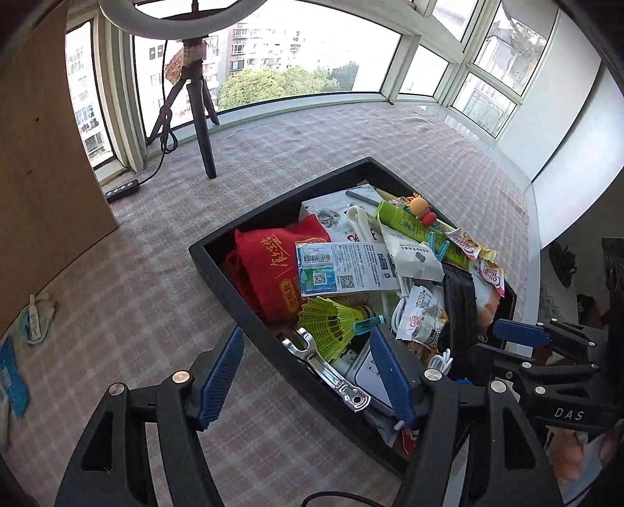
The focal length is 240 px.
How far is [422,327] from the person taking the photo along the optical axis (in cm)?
18.8

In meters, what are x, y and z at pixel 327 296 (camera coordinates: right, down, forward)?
(0.017, 0.029, 0.216)

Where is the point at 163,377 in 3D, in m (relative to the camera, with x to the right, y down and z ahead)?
(-0.144, 0.112, 0.187)

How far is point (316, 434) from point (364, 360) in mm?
91

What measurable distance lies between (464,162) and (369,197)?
1.846ft

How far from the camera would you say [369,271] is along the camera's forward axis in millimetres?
228

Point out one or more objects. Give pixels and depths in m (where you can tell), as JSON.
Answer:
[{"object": "shuttlecock", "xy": [331, 324], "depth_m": 0.211}, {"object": "ring-light tripod", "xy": [202, 117]}, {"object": "small white packet", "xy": [32, 319]}, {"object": "cardboard board", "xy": [43, 156]}]

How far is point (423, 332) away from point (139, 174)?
18.28 inches

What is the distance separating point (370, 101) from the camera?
26.82 inches

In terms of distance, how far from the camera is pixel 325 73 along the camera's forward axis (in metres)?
0.510

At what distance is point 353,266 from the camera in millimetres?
228

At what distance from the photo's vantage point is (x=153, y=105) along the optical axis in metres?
0.284

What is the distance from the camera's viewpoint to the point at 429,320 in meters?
0.193

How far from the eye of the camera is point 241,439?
0.572ft

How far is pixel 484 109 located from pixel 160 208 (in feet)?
5.409

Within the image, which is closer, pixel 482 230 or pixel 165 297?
pixel 165 297

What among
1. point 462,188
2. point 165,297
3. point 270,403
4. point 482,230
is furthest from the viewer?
point 462,188

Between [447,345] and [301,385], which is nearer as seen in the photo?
[301,385]
